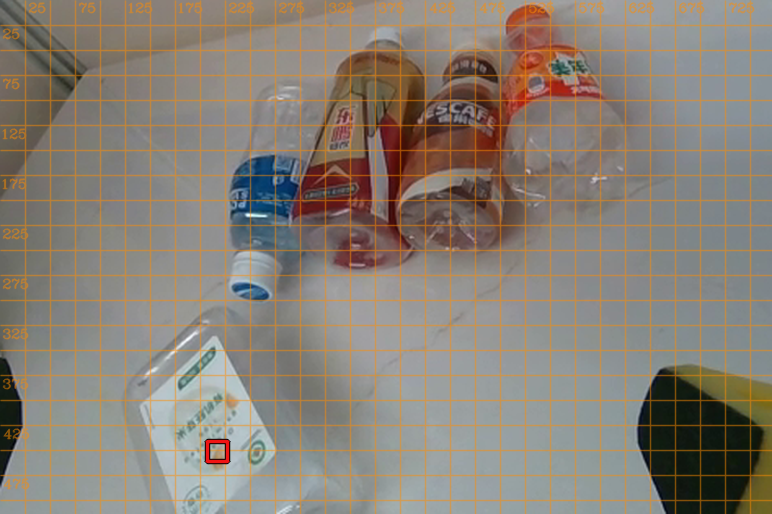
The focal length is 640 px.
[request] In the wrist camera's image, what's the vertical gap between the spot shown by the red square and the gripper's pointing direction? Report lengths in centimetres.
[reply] 19.8 cm down
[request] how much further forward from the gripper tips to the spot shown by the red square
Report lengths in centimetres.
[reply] 15.1 cm
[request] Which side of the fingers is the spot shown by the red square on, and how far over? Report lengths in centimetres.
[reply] 5.4 cm to the left
